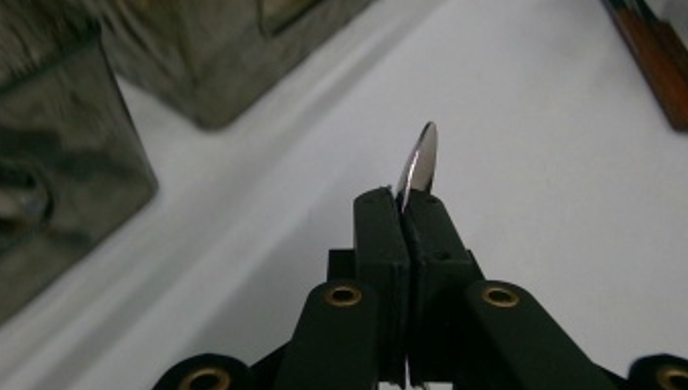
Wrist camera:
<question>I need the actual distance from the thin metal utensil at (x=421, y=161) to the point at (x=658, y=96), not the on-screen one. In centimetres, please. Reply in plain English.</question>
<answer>In the real scene, the thin metal utensil at (x=421, y=161) and the point at (x=658, y=96) are separated by 20.2 cm, point to point.</answer>
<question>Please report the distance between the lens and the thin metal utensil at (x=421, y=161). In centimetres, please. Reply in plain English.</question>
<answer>From where the picture was taken, the thin metal utensil at (x=421, y=161) is about 12.4 cm away.</answer>
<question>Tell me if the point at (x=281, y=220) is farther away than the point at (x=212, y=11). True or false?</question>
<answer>True</answer>
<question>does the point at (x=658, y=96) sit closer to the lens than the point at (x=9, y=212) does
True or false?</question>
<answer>False</answer>
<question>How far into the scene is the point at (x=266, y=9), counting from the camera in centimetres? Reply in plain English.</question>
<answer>Relative to the camera, the point at (x=266, y=9) sits at a depth of 17.7 cm.</answer>
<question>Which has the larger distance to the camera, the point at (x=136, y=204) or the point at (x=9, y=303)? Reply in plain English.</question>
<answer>Between the point at (x=136, y=204) and the point at (x=9, y=303), the object deeper in the scene is the point at (x=136, y=204).</answer>
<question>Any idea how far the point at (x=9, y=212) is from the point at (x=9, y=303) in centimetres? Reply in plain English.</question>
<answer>The distance of the point at (x=9, y=212) from the point at (x=9, y=303) is about 3.9 cm.</answer>
